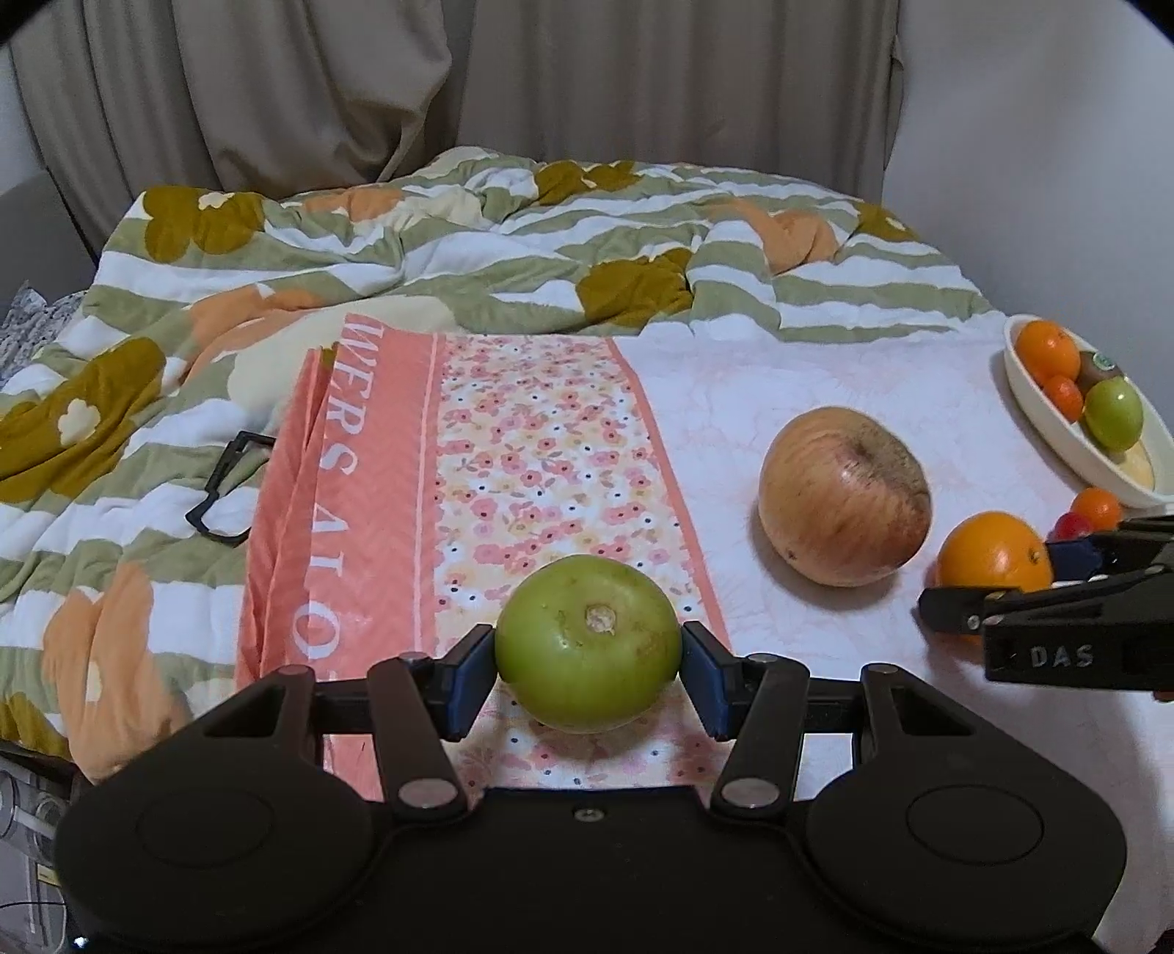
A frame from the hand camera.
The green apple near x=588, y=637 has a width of 1.9 inches.
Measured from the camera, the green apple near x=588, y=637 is 5.3 inches away.
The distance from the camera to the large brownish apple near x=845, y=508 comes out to 6.8 inches.
